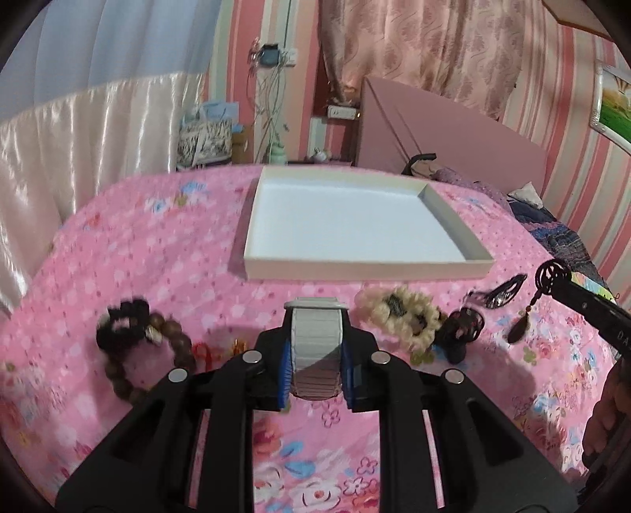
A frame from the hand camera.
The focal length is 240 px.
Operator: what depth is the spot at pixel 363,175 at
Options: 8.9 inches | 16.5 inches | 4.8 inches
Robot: 16.5 inches
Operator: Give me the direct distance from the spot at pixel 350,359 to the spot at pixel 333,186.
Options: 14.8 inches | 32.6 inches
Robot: 14.8 inches
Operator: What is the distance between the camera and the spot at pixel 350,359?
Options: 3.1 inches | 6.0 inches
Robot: 3.1 inches
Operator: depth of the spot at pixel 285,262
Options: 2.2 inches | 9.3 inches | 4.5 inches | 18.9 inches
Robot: 9.3 inches
